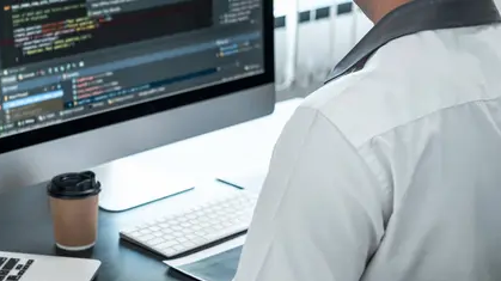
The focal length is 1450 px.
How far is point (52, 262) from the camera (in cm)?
200.5
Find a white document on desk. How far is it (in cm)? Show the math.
Position in the image: (212, 263)
Edge pixels: (172, 268), (240, 255)
Apparent size = sqrt((240 - 172)^2 + (268 - 255)^2) = 69 px
True size: about 9.6 cm
Distance = focal length * true size / apparent size = 1450 * 9.6 / 69 = 201.7 cm
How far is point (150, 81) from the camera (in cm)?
220.7
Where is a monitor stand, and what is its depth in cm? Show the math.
Position in the image: (136, 184)
Edge pixels: (102, 185), (194, 183)
Apparent size = sqrt((194 - 102)^2 + (185 - 183)^2) = 92 px
True size: about 14.8 cm
Distance = focal length * true size / apparent size = 1450 * 14.8 / 92 = 233.3 cm
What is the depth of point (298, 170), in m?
1.566
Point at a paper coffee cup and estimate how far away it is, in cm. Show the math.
Position in the image: (74, 209)
Edge pixels: (74, 173), (74, 250)
Apparent size = 250 - 173 = 77 px
True size: about 10.8 cm
Distance = focal length * true size / apparent size = 1450 * 10.8 / 77 = 203.4 cm
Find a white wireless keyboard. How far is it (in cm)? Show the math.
Position in the image: (195, 225)
Edge pixels: (122, 238), (254, 208)
Apparent size = sqrt((254 - 122)^2 + (238 - 208)^2) = 135 px
True size: about 19.7 cm
Distance = focal length * true size / apparent size = 1450 * 19.7 / 135 = 211.6 cm
